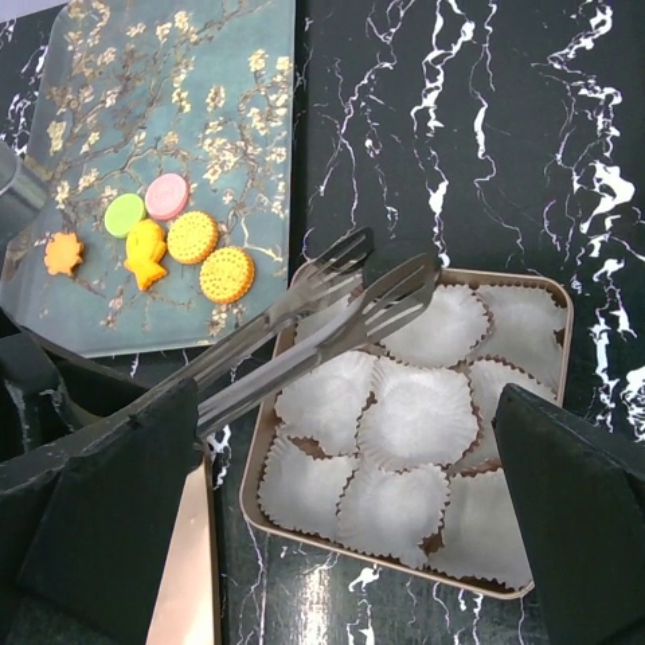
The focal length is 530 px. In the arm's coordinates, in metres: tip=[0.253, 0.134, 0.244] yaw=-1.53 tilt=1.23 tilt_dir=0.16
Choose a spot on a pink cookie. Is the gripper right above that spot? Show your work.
Pink cookie: pixel (167, 198)
Spot straight below the gripper: (452, 460)
Error right in the image: about -0.240 m
Error up in the image: about 0.243 m
Image right, in the arm's axes = (cos(yaw), sin(yaw)) = (cos(-1.53), sin(-1.53)) = (0.041, -0.999)
Image up, in the arm's axes = (-sin(yaw), cos(yaw)) = (0.999, 0.041)
Move = error right * image right + error up * image up = -0.240 * (0.041, -0.999) + 0.243 * (0.999, 0.041) = (0.233, 0.250) m
Target = tip + move = (0.253, 0.134) + (0.233, 0.250) = (0.486, 0.384) m
Distance to move = sqrt(0.233^2 + 0.250^2) = 0.342 m
Lined up (within 0.02 m)? 0.342 >= 0.02, so no
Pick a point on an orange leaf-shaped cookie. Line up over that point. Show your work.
Orange leaf-shaped cookie: pixel (65, 247)
Spot straight below the gripper: (452, 460)
Error right in the image: about -0.346 m
Error up in the image: about 0.207 m
Image right, in the arm's axes = (cos(yaw), sin(yaw)) = (cos(-1.53), sin(-1.53)) = (0.041, -0.999)
Image up, in the arm's axes = (-sin(yaw), cos(yaw)) = (0.999, 0.041)
Move = error right * image right + error up * image up = -0.346 * (0.041, -0.999) + 0.207 * (0.999, 0.041) = (0.193, 0.354) m
Target = tip + move = (0.253, 0.134) + (0.193, 0.354) = (0.446, 0.488) m
Distance to move = sqrt(0.193^2 + 0.354^2) = 0.403 m
Lined up before moving (within 0.02 m)? 0.403 >= 0.02, so no
